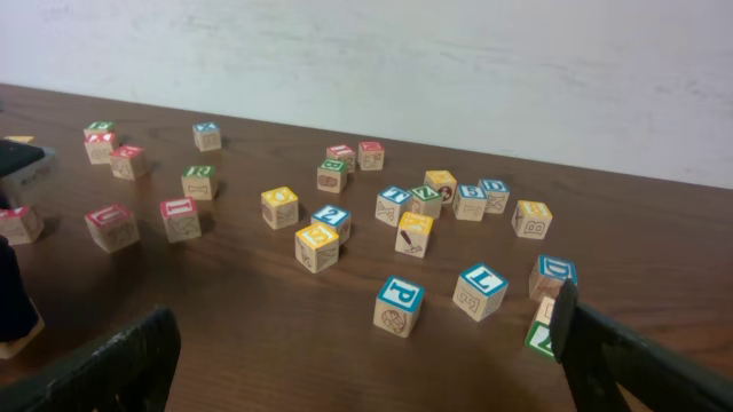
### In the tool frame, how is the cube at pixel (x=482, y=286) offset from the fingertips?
It's 0.10 metres to the right, 0.11 metres down and 0.18 metres forward in the gripper's frame.

